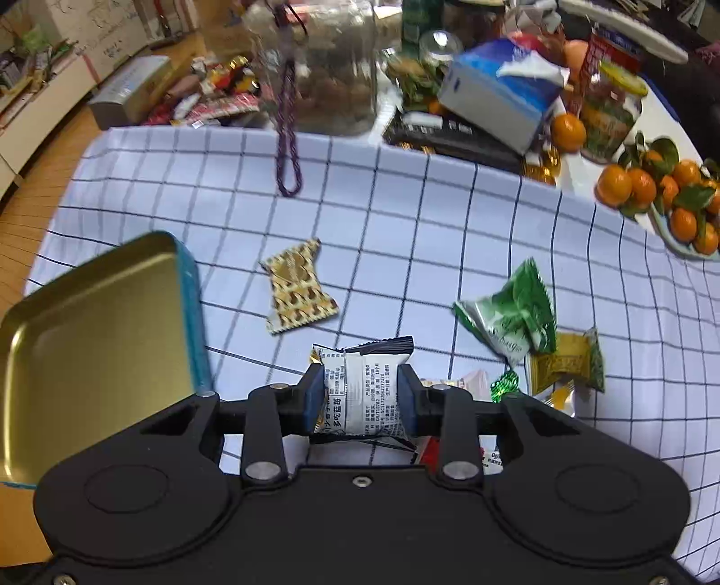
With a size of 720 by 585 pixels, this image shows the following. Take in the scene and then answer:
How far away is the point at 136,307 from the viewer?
256 millimetres

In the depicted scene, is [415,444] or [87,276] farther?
[87,276]

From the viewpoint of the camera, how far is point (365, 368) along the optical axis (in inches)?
5.72

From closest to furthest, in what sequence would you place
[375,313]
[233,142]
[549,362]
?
[549,362]
[375,313]
[233,142]

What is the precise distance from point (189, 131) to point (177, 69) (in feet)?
0.640

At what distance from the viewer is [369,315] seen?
0.246 metres

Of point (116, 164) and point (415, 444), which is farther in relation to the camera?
point (116, 164)

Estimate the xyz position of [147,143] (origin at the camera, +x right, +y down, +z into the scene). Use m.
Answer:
(-0.230, -0.159, 0.278)

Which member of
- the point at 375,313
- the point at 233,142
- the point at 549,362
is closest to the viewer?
the point at 549,362

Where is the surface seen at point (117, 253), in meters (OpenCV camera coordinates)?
(-0.231, -0.038, 0.252)

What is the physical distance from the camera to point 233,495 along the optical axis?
0.051 m

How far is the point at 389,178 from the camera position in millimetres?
268

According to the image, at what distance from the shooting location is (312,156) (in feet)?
0.883

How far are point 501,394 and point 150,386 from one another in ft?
0.865

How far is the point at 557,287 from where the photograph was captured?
0.814 ft

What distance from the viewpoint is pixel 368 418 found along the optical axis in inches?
5.53

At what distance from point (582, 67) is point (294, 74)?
0.369 m

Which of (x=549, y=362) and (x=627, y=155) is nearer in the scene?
(x=549, y=362)

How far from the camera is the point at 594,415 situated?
200mm

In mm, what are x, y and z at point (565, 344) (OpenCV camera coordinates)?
(139, 35, 199)

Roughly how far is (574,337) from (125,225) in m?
0.409

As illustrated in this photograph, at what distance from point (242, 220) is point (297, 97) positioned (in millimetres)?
147

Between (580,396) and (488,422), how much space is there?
6.92 inches
